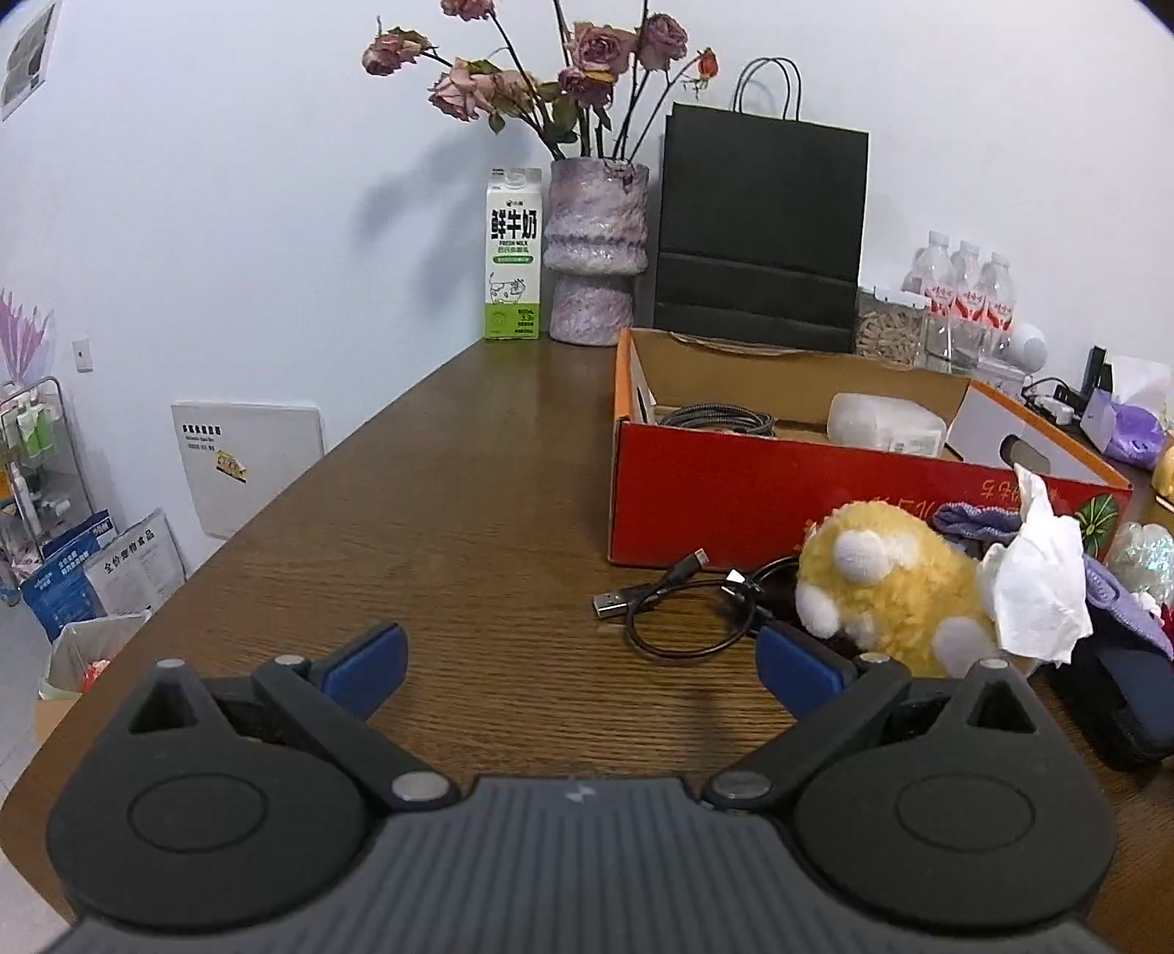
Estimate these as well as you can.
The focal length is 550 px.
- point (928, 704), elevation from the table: 8.5 centimeters
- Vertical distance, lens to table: 15.4 centimeters
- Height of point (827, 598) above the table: 3.5 centimeters
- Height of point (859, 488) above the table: 5.5 centimeters
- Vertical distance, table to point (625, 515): 3.1 centimeters
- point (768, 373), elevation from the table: 4.5 centimeters
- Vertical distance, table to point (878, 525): 6.6 centimeters
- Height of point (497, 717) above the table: 0.0 centimeters
